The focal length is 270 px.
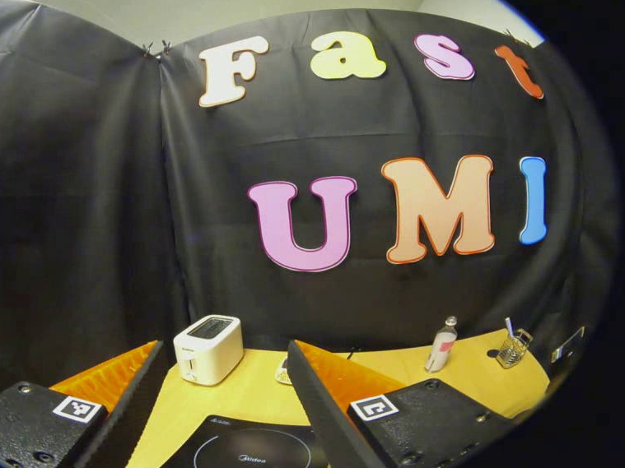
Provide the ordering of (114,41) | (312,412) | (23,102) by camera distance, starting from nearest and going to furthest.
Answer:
1. (312,412)
2. (23,102)
3. (114,41)

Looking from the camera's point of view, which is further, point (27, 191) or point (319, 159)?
point (319, 159)

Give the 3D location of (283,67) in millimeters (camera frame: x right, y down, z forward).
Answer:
(-42, -568, 648)

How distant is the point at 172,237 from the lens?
0.77 metres

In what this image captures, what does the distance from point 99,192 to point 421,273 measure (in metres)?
0.89

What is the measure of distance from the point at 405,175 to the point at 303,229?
321 millimetres

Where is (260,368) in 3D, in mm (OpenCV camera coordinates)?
(-118, 440, 657)

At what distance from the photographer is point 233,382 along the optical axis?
22.60 inches

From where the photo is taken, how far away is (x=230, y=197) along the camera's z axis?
0.74m

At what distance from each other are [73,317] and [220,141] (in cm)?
68.8

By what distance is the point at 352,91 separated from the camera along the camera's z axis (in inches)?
25.19

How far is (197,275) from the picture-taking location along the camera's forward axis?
31.46 inches

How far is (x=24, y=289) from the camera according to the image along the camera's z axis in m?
0.27

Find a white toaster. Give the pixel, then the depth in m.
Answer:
[208, 348], 0.517 m

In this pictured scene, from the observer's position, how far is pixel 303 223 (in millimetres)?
717

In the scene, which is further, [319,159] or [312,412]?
[319,159]

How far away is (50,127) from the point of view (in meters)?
0.32

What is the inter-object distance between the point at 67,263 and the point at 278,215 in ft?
1.85

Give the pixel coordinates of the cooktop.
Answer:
(244, 464)
